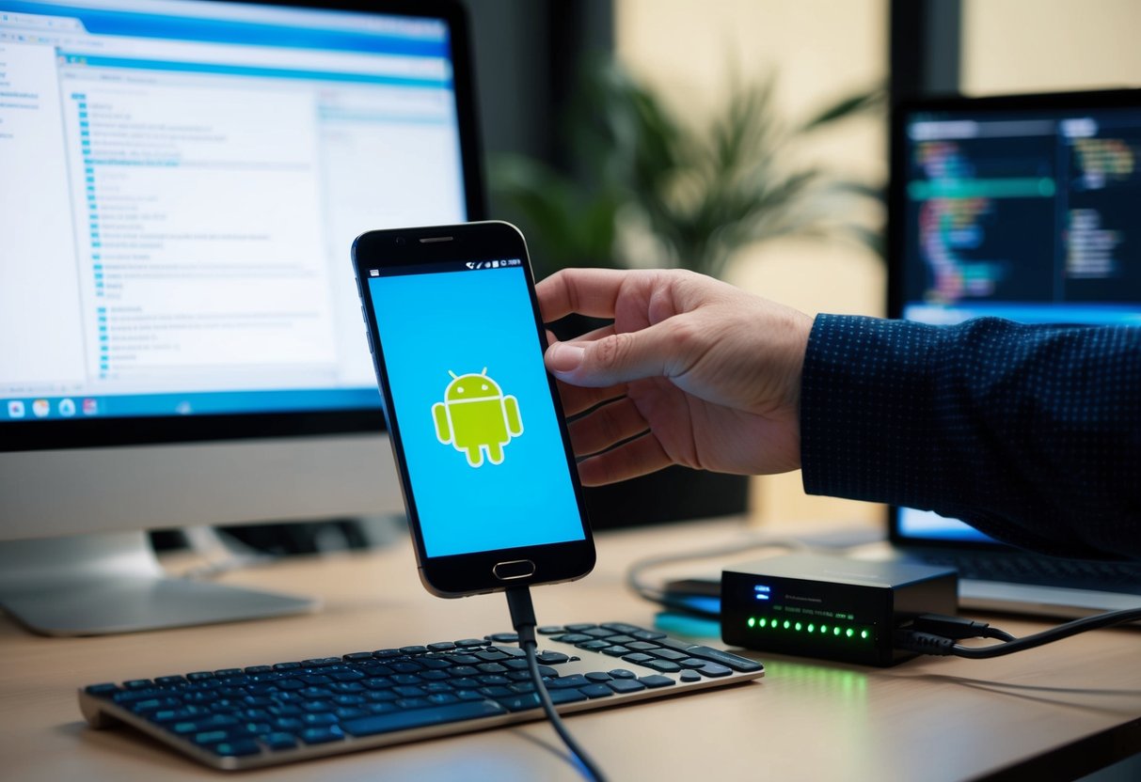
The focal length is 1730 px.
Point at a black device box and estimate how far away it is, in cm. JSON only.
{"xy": [831, 604], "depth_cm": 75.5}
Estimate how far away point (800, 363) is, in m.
0.759
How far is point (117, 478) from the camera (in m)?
0.863
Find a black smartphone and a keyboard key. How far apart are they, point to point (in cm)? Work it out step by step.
Black smartphone: pixel (472, 407), depth ≈ 74.0 cm
Keyboard key: pixel (422, 717), depth ≈ 64.0 cm
Offset across the image ≈ 11.5 cm
Depth offset = 74.0 - 64.0 = 10.0 cm
Straight-line distance = √(offset across the image² + depth offset²) = √(11.5² + 10.0²) = 15.2 cm
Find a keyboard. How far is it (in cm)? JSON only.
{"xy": [404, 691], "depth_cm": 66.5}
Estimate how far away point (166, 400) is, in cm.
87.2
